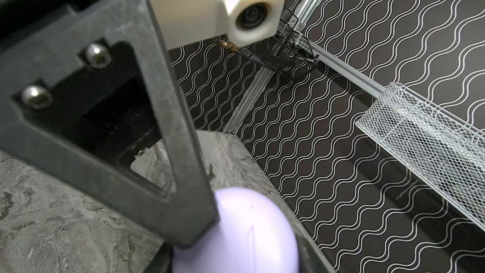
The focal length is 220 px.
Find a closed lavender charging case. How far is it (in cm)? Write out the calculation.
Location: (236, 259)
Edge pixels: (172, 258), (298, 258)
Apparent size = 298 - 172 = 126 px
Physical size: about 4.6 cm
Depth = focal length * physical size / apparent size = 220 * 4.6 / 126 = 8.0 cm
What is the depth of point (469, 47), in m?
0.485
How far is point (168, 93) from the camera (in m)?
0.073
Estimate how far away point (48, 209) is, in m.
0.330
